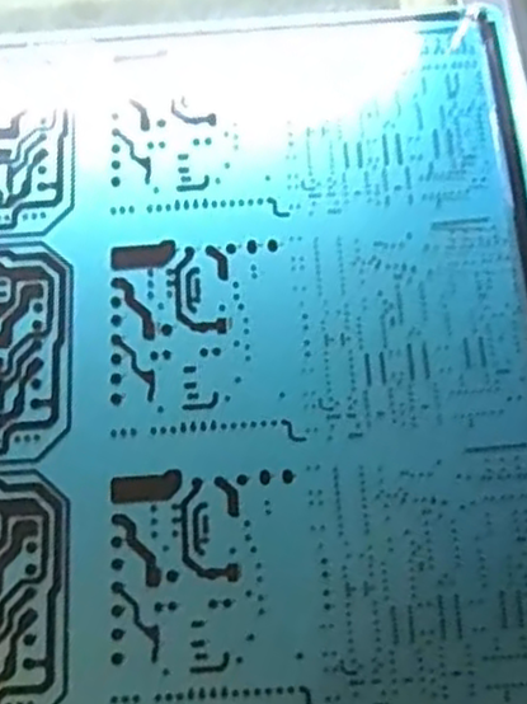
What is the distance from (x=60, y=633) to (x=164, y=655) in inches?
1.99

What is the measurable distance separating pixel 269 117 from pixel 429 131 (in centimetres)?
9.0

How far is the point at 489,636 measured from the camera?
0.393m

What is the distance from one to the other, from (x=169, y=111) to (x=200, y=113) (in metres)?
0.017

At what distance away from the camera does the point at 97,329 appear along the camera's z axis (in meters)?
0.460

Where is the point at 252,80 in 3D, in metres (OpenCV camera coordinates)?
(-0.007, -0.155, 0.517)

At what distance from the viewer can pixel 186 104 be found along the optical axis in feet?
1.672

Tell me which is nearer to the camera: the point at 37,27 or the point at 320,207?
the point at 320,207

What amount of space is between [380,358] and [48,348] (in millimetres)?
173

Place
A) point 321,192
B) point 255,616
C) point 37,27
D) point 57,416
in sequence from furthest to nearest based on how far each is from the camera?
point 37,27
point 321,192
point 57,416
point 255,616

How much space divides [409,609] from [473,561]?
0.123ft

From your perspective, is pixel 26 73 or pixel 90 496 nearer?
pixel 90 496

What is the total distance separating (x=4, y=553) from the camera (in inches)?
16.39

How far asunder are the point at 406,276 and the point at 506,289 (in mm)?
51

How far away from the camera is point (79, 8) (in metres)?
0.547

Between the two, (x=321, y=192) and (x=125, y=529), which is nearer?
(x=125, y=529)

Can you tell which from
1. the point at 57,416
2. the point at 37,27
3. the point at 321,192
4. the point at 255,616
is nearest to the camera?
the point at 255,616

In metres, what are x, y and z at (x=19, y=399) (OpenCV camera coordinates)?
(-0.126, 0.025, 0.448)

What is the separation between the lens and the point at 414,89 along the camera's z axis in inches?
20.02

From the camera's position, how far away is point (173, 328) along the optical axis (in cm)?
46.0

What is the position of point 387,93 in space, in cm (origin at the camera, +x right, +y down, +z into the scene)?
(7.1, -14.6, 51.0)

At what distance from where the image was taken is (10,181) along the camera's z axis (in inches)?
19.59

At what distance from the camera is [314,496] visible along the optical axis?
423mm
